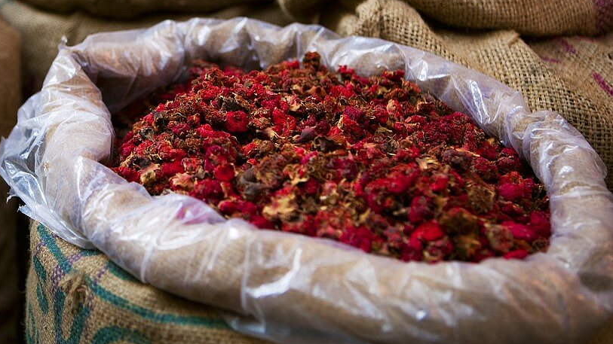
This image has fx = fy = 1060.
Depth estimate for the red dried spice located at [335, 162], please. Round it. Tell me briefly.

Its depth is about 38 inches.

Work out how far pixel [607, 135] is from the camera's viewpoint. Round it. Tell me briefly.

Around 42 inches.

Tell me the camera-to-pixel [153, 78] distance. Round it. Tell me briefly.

About 47 inches from the camera.

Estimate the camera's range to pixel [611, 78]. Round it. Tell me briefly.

Roughly 45 inches from the viewpoint.

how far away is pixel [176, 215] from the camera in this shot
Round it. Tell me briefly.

I'd say 36 inches.

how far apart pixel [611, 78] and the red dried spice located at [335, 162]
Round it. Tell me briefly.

They're about 14 inches apart.

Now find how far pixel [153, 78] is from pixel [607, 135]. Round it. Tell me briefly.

About 19 inches, straight-line.

